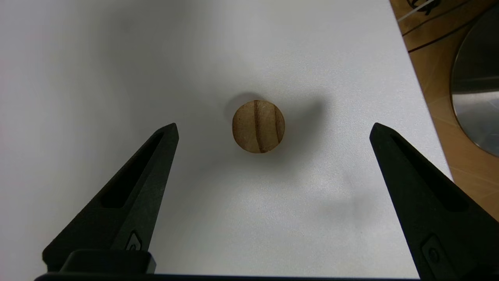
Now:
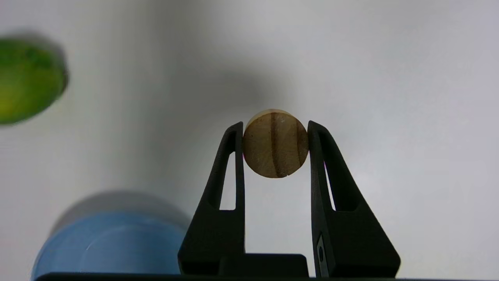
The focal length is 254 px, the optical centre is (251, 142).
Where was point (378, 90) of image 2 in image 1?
[294, 194]
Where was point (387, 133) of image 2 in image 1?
[316, 241]
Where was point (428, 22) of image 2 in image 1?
[336, 106]
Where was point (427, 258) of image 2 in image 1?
out of view
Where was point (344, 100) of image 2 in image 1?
[256, 212]
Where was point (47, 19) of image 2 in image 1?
out of view
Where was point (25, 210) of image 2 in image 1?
out of view
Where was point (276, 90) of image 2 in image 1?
[172, 212]
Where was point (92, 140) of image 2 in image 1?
out of view
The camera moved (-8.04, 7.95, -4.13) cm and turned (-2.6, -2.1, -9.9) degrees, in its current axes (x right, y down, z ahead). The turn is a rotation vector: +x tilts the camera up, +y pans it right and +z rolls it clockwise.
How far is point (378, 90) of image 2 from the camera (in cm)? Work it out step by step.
In image 1: (294, 194)
Lens distortion: small
With the camera's turn undone = (294, 194) rotated by (2.6, 2.1, 9.9) degrees = (295, 190)
Disparity in y = 190 - 90 = 100 px
Pixels from centre = 190 - 142 = 48 px
Depth = (focal length * move down - pixels from centre * move ahead) / disparity = (254 * 7.95 - 48 * (-4.13)) / 100 = (2019.3 - (-198.24)) / 100 = 2217.54 / 100 = 22.2 cm
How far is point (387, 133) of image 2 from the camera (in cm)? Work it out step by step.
In image 1: (316, 241)
Lens distortion: small
With the camera's turn undone = (316, 241) rotated by (2.6, 2.1, 9.9) degrees = (308, 239)
Disparity in y = 239 - 133 = 106 px
Pixels from centre = 239 - 142 = 97 px
Depth = (focal length * move down - pixels from centre * move ahead) / disparity = (254 * 7.95 - 97 * (-4.13)) / 106 = (2019.3 - (-400.61)) / 106 = 2419.91 / 106 = 22.8 cm
